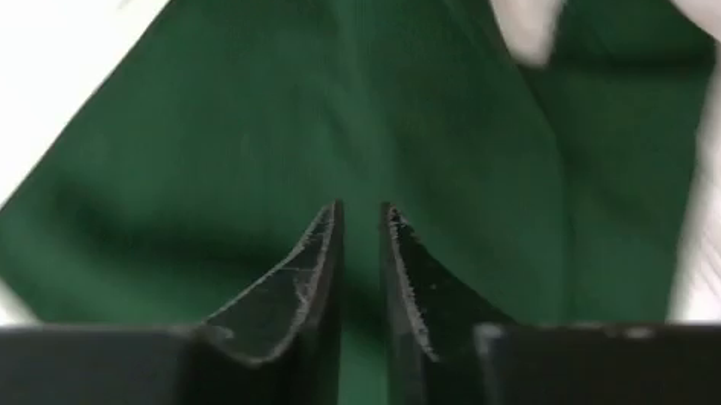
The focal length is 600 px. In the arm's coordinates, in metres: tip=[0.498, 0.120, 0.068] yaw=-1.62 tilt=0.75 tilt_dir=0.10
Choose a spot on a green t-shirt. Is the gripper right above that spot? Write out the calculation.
Green t-shirt: pixel (330, 61)
Going straight down, the gripper lands at: (381, 184)
Gap right in the picture: about -0.017 m
Gap up in the picture: about 0.040 m
Picture right, in the arm's axes = (cos(yaw), sin(yaw)) = (cos(-1.62), sin(-1.62)) = (-0.049, -0.999)
Picture up, in the arm's axes = (-sin(yaw), cos(yaw)) = (0.999, -0.049)
Move = gap right * picture right + gap up * picture up = -0.017 * (-0.049, -0.999) + 0.040 * (0.999, -0.049) = (0.041, 0.015) m
Goal = tip + move = (0.498, 0.120) + (0.041, 0.015) = (0.539, 0.135) m
Length of the move = sqrt(0.041^2 + 0.015^2) = 0.044 m
Lined up (within 0.02 m)? 0.044 >= 0.02, so no
